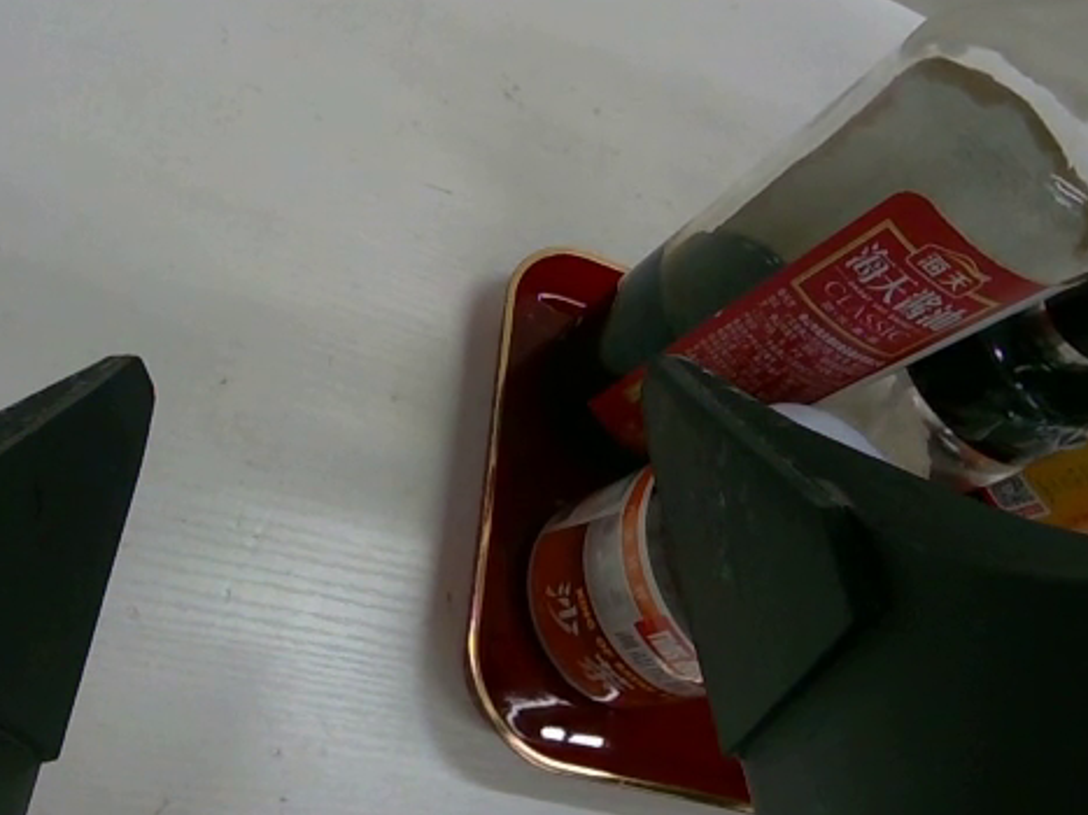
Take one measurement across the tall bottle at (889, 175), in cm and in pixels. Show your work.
True size ≈ 6.1 cm
Edge pixels: (848, 89), (963, 331)
Size in pixels = √((963 − 848)² + (331 − 89)²) = 268 px
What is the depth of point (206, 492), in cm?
25.5
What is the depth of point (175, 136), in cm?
30.6
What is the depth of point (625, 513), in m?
0.231
